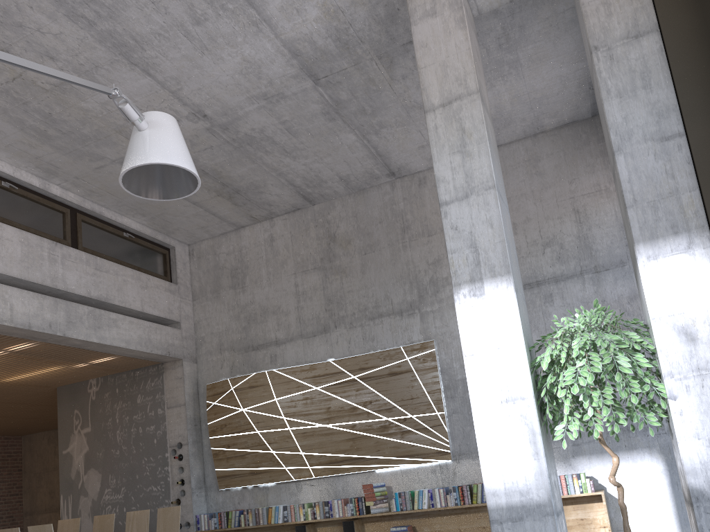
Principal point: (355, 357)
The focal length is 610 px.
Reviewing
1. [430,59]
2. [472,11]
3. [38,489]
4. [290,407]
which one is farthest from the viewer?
[38,489]

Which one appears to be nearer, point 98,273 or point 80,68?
point 80,68

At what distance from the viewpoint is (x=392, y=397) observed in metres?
7.80

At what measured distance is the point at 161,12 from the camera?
16.2ft

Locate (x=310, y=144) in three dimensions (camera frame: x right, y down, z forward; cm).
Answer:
(-52, -250, 711)

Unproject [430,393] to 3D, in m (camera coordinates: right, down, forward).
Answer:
(0.95, 0.45, 7.60)

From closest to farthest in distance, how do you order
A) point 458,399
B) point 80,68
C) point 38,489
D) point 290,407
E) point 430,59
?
point 430,59, point 80,68, point 458,399, point 290,407, point 38,489

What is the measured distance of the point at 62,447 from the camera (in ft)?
31.5

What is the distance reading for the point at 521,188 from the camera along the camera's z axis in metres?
7.50

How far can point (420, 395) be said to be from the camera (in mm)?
7656

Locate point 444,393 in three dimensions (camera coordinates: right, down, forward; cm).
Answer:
(111, 44, 756)

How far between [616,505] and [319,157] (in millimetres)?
5283

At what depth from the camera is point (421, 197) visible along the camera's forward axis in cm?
803

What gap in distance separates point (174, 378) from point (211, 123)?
3.86 meters

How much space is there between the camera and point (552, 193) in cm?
735

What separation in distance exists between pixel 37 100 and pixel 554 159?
5.67 metres

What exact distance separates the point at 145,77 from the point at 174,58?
39 centimetres

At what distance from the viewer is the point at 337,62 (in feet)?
18.9

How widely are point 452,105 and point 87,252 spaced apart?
5.30m

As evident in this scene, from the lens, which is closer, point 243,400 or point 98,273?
point 98,273

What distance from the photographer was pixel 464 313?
4.08 meters

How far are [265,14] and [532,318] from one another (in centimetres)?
432

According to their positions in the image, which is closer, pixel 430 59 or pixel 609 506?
pixel 430 59
